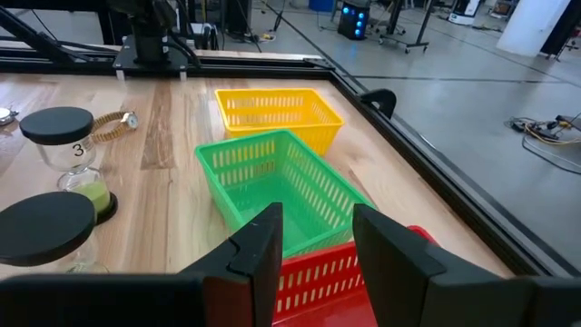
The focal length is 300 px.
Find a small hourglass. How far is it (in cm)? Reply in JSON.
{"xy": [57, 127], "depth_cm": 22.1}
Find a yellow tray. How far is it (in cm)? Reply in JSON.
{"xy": [259, 110], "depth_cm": 44.3}
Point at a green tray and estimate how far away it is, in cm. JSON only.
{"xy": [265, 169], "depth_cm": 35.6}
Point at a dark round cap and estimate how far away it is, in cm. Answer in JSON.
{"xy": [47, 222], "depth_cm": 15.3}
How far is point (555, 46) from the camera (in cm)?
464.8
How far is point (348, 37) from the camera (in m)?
4.562
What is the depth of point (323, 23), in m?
5.004
